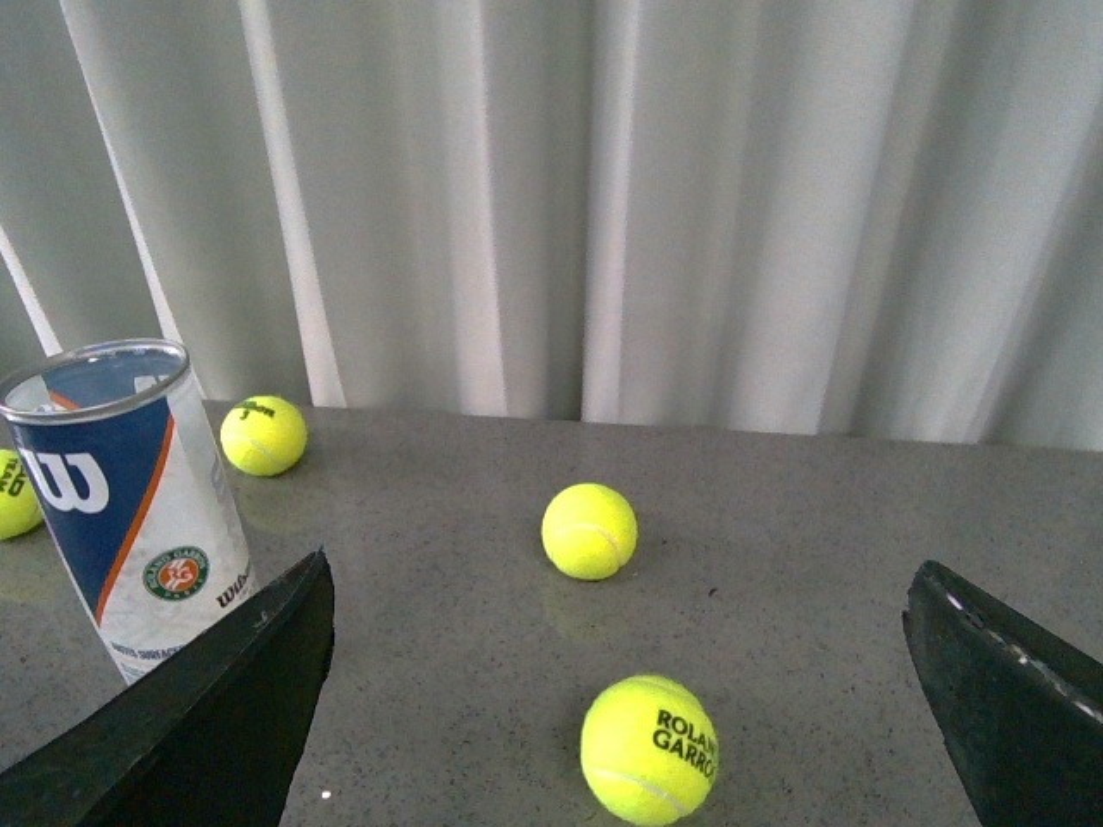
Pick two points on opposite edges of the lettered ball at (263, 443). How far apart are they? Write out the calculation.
True size ≈ 6.8 cm
Endpoints: (263, 397), (263, 476)
Size in pixels = 476 - 397 = 79 px
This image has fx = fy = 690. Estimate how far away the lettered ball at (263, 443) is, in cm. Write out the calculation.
Distance from the camera = focal length × true size / size in pixels = 690 × 6.8 / 79 = 59.4 cm
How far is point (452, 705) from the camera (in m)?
0.40
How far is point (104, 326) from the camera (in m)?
0.72
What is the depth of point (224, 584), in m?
0.34
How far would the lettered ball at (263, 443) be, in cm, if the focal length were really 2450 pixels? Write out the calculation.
Distance from the camera = focal length × true size / size in pixels = 2450 × 6.8 / 79 = 210.9 cm
